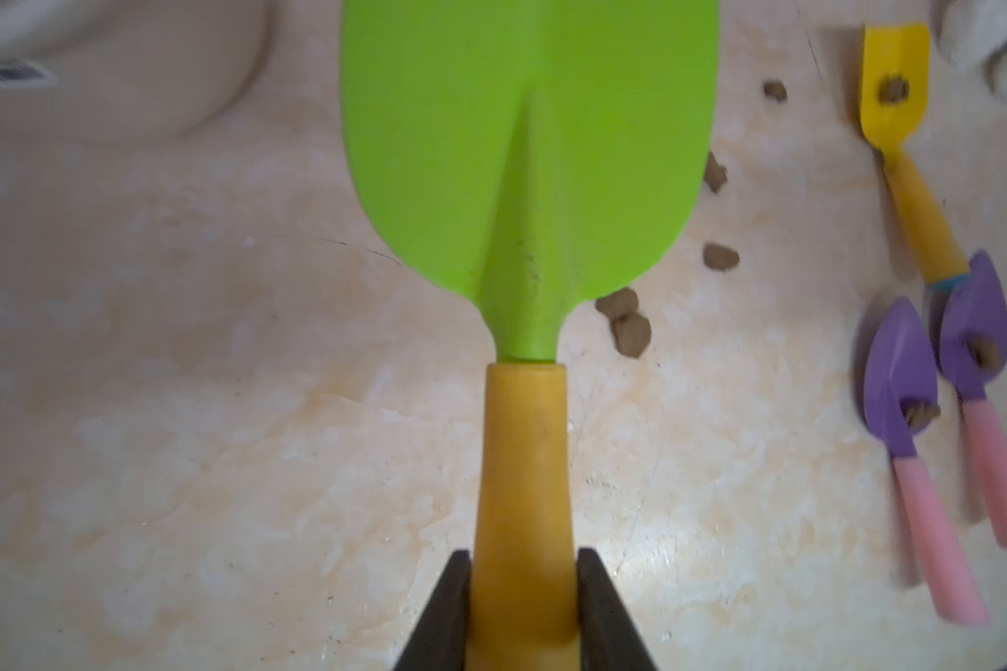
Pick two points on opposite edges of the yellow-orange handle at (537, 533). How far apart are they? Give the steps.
True size ≈ 1.9 cm
Opposite edges: (476, 533), (572, 533)
Apparent size = 572 - 476 = 96 px
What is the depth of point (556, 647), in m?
0.073
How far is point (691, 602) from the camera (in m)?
0.266
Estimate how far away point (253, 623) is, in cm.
21.8
